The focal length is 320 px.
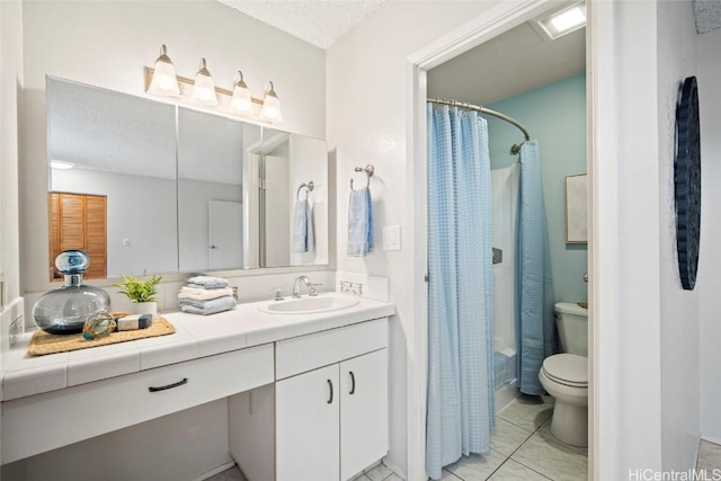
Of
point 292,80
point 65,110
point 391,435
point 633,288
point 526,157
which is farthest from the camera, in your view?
point 526,157

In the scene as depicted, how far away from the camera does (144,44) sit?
1519 millimetres

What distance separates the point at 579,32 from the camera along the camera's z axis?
1.98 m

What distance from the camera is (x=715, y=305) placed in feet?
6.44

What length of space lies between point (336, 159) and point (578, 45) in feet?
5.69

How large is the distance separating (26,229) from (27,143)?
1.09 ft

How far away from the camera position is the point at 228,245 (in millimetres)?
1729

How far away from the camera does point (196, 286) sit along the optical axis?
1517 millimetres

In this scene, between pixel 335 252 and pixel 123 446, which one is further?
pixel 335 252

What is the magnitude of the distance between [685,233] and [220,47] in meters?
2.24

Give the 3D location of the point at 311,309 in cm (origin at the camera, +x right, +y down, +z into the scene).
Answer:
(-28, 39, 185)

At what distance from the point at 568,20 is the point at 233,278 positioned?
236 cm

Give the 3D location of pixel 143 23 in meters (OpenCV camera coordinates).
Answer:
(-1.01, -1.02, 1.51)

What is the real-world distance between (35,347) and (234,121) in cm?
129

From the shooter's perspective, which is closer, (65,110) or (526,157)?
(65,110)

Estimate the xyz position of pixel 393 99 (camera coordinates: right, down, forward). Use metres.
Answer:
(0.17, -0.74, 1.70)

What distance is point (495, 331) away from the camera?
2.51m

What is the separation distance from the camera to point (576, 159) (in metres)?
2.52

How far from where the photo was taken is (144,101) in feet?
4.90

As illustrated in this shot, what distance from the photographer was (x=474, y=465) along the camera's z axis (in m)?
1.73

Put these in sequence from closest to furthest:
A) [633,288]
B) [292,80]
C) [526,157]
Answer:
[633,288], [292,80], [526,157]

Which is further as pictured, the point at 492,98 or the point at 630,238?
the point at 492,98

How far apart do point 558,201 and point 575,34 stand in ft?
3.83
